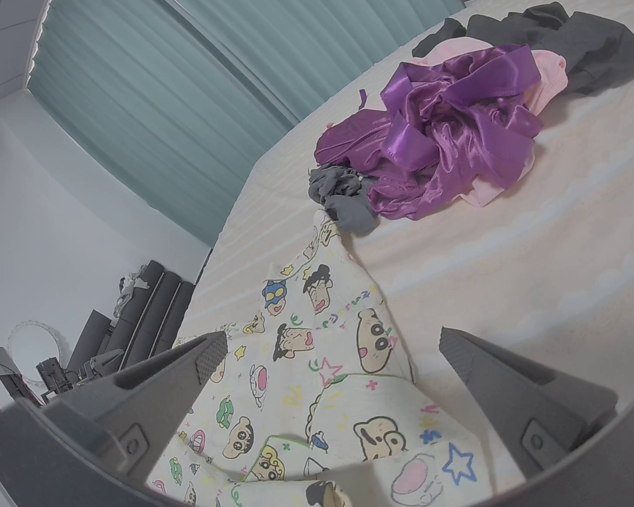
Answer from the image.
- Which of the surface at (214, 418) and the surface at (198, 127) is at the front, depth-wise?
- the surface at (214, 418)
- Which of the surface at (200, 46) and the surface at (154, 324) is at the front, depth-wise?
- the surface at (200, 46)
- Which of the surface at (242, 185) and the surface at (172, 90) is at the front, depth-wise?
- the surface at (172, 90)
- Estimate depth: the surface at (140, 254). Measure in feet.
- 6 ft
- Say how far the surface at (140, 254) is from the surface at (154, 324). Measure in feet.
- 2 ft
